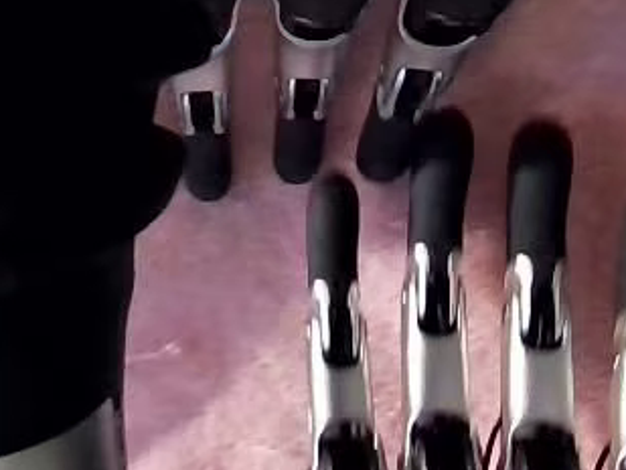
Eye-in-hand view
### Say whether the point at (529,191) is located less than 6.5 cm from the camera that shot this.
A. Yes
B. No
B

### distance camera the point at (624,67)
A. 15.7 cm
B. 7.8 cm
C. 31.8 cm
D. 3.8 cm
A

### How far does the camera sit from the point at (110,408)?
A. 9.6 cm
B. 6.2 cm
B

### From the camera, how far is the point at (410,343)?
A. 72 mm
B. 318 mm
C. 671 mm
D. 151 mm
D

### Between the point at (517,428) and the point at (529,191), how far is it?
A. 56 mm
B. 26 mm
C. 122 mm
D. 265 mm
A

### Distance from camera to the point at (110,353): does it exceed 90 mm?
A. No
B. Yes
A

